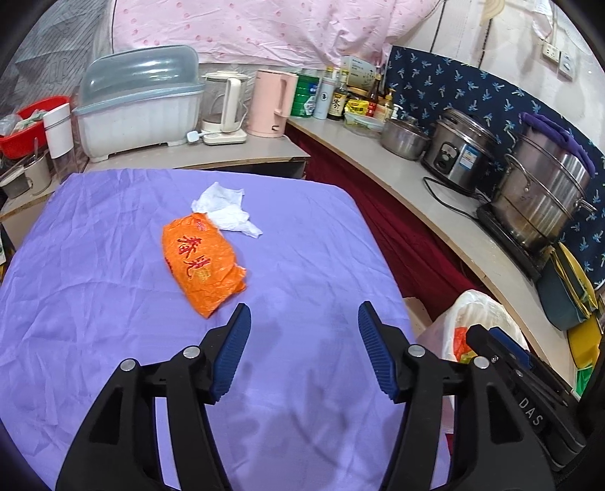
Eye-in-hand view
(1) need distance the crumpled white tissue at (227, 210) to the pink kettle at (274, 104)
Measure in centimeters. Format: JSON
Solution: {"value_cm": 51.7}
(2) Give the depth of the pink kettle at (274, 104) relative to the camera. Measure in centimeters. Format: JSON
Solution: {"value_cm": 66.6}
(3) I'm trying to figure out if the dish box at (140, 106) or the counter at (435, 189) is closer to the camera. Which? Format: JSON
Solution: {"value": "dish box"}
(4) For the point at (291, 230) and the orange plastic wrapper at (202, 263), whose distance to the camera is larger? Format: JSON
Solution: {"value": "point at (291, 230)"}
(5) Is the rice cooker at (459, 151) nearer to the point the photo was taken from than the crumpled white tissue at (227, 210)? Format: JSON
Solution: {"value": false}
(6) In this picture, how far from the camera is the point at (441, 249)? Measure in centimeters. Format: JSON
Solution: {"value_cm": 47.1}
(7) Would you say the point at (202, 135) sits under 47 centimetres away from the camera? Format: JSON
Solution: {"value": false}
